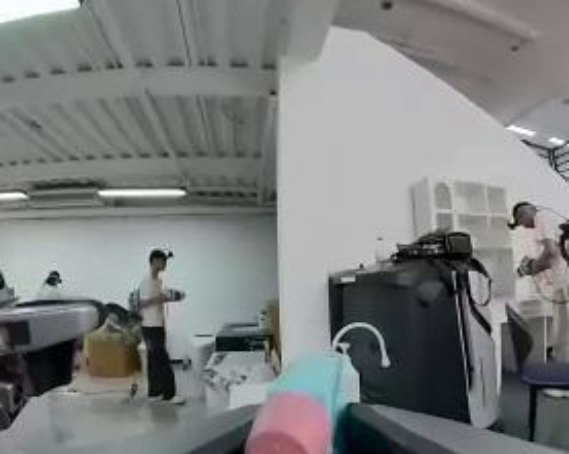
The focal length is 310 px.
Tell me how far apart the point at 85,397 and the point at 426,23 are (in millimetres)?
8128

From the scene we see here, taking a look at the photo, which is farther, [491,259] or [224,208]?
[224,208]

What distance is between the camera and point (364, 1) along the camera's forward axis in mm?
4676

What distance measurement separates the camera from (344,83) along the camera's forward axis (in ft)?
9.18

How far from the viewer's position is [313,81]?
1.80 m

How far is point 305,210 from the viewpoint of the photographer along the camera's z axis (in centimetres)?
164.7

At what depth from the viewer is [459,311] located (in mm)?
1170

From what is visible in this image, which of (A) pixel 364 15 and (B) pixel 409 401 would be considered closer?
(B) pixel 409 401

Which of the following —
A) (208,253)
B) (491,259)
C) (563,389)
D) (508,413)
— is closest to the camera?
(563,389)

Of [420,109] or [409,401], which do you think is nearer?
[409,401]

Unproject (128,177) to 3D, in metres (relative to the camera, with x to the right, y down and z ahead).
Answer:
(-2.187, -0.699, 4.163)

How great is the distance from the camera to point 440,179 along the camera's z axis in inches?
100.64

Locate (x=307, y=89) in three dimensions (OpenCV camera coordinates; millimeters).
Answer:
(123, -828, 1782)

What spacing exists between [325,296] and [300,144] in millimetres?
847

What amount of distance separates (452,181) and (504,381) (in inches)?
74.65

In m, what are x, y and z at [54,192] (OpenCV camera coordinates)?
(-3.431, -0.551, 4.147)

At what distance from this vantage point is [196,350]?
14.098ft

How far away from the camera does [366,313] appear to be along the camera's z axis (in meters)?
1.35

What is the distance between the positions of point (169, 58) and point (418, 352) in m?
2.42

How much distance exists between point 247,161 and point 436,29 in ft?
16.33

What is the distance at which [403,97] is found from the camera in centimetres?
292.3

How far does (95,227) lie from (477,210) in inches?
208.14

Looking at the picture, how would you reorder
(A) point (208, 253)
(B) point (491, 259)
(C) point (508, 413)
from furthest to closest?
(A) point (208, 253), (B) point (491, 259), (C) point (508, 413)
